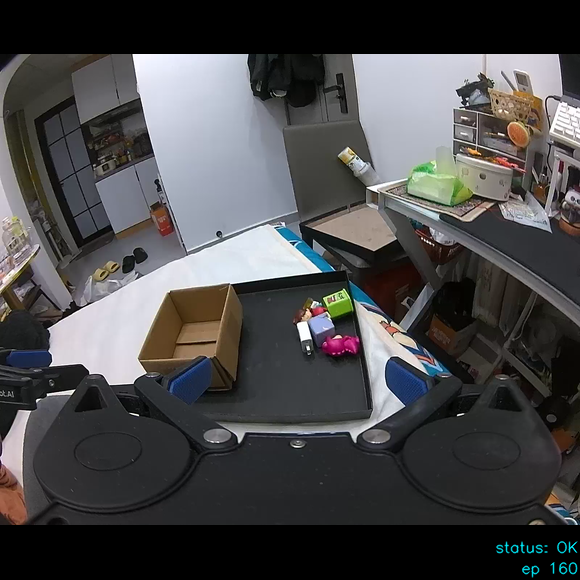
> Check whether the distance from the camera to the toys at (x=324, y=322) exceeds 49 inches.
Nope.
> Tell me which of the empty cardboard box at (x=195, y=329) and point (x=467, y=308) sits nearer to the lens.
The empty cardboard box at (x=195, y=329).
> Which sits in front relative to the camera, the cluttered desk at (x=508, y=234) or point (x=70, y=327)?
The cluttered desk at (x=508, y=234).
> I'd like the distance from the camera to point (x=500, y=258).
12 inches.
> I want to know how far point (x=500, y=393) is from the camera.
3 inches.
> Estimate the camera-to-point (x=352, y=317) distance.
22 inches.
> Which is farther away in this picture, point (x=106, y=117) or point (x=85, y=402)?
Point (x=106, y=117).
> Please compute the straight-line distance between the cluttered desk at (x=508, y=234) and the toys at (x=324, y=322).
14 inches.
